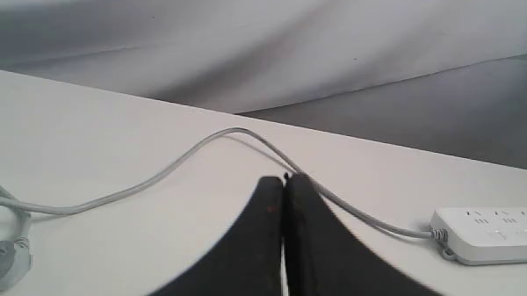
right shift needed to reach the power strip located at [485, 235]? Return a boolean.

true

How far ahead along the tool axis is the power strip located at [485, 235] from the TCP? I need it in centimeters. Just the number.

30

